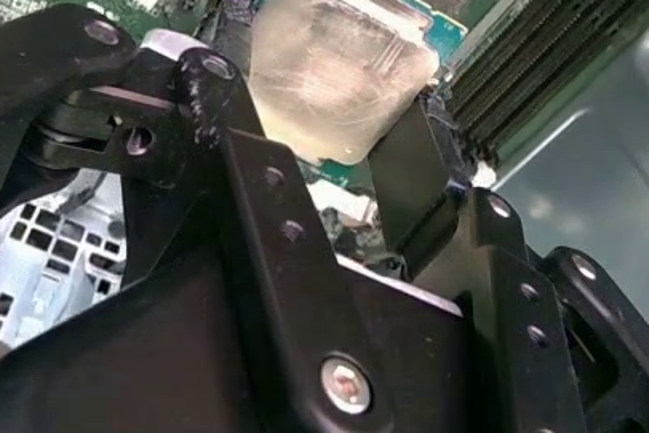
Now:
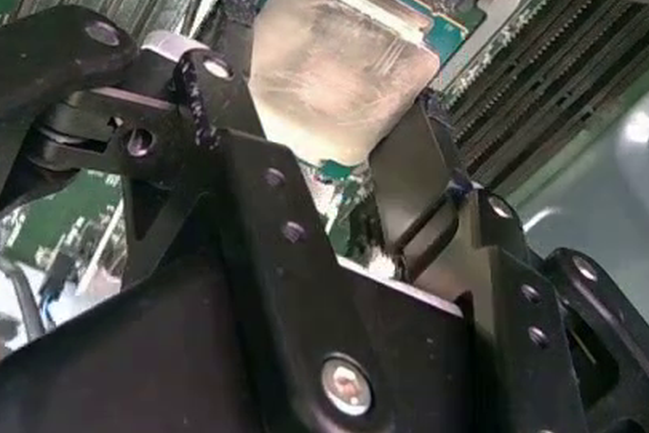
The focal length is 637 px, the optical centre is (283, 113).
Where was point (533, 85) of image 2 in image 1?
[574, 6]
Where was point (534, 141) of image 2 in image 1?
[572, 54]
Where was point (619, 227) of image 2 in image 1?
[638, 114]
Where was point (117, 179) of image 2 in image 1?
hidden
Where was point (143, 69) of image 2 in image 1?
on the gripper
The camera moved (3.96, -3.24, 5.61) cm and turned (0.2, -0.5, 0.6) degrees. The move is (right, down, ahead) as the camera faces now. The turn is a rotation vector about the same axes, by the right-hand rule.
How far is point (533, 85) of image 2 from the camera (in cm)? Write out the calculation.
Same point in image 1: (574, 6)
Lens distortion: small
Corrected for the turn = (574, 6) rotated by (-0.2, 0.5, -0.6) degrees = (579, 5)
Shift in y = 5 - 85 = -80 px
Pixels from centre = 5 - 113 = -108 px
Depth = (focal length × move down - pixels from centre × move ahead) / shift = (637 × (-3.24) - (-108) × 5.61) / (-80) = (-2063.88 - (-605.88)) / (-80) = -1458 / (-80) = 18.2 cm
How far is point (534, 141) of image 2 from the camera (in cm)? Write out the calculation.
Same point in image 1: (572, 54)
Lens distortion: small
Corrected for the turn = (572, 54) rotated by (-0.2, 0.5, -0.6) degrees = (578, 53)
Shift in y = 53 - 141 = -88 px
Pixels from centre = 53 - 113 = -60 px
Depth = (focal length × move down - pixels from centre × move ahead) / shift = (637 × (-3.24) - (-60) × 5.61) / (-88) = (-2063.88 - (-336.6)) / (-88) = -1727.28 / (-88) = 19.6 cm
